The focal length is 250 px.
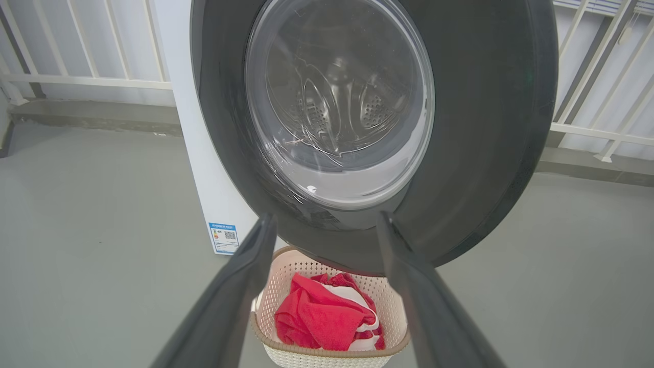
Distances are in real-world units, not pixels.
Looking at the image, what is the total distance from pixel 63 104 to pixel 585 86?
248.6cm

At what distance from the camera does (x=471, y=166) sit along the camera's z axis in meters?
0.221

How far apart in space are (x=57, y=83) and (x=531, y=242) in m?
2.030

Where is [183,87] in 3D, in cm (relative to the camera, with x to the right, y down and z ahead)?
(-24.6, -15.4, 42.1)

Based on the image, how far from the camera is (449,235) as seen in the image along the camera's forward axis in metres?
0.250

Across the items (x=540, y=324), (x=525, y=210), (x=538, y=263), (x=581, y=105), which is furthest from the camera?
(x=581, y=105)

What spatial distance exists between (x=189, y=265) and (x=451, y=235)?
62.6 cm

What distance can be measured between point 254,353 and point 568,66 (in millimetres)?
1561

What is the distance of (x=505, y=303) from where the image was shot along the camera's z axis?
22.23 inches

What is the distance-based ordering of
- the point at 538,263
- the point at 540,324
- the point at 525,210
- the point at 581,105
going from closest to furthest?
the point at 540,324 → the point at 538,263 → the point at 525,210 → the point at 581,105

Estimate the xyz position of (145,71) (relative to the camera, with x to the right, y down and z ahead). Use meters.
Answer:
(-0.798, -0.464, 1.067)

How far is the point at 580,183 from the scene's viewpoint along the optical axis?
1.077 metres

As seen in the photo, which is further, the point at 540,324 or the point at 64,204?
the point at 64,204

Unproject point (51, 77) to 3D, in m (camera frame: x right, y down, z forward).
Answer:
(-1.284, -0.466, 1.082)

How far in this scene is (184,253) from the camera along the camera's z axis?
0.654 metres

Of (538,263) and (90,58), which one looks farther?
(90,58)

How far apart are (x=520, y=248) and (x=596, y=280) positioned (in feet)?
0.618

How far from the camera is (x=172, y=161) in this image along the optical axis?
1060 millimetres

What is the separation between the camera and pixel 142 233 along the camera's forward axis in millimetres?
707

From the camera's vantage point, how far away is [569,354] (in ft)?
1.531

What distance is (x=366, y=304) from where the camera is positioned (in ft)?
1.509

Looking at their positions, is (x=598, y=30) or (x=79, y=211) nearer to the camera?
(x=79, y=211)

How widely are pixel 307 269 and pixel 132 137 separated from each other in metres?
1.240
